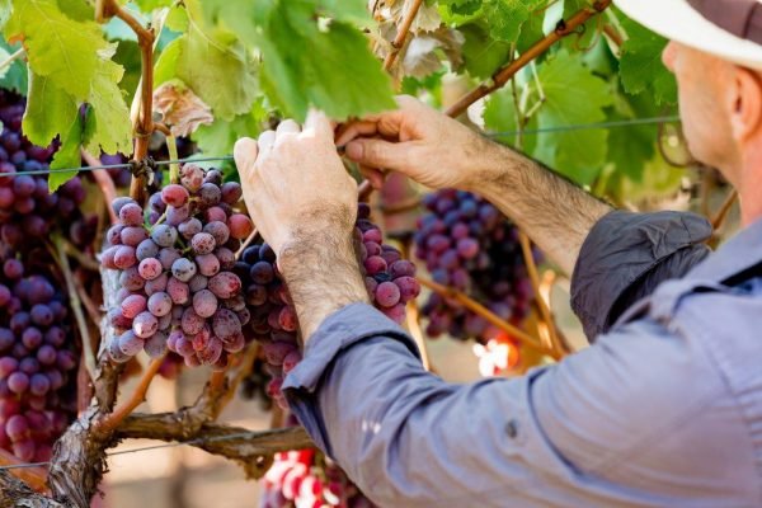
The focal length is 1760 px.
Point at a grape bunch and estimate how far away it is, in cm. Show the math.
Location: (178, 271)
Endpoints: (170, 349), (191, 164)
Size in the image = √((191 - 170)² + (349 - 164)²) = 186 px
Physical size ≈ 17.0 cm
Distance from the camera = focal length · physical size / size in the image = 1760 · 17.0 / 186 = 160.9 cm
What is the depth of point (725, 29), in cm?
145.1
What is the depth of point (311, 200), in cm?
157.9
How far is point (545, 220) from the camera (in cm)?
185.7
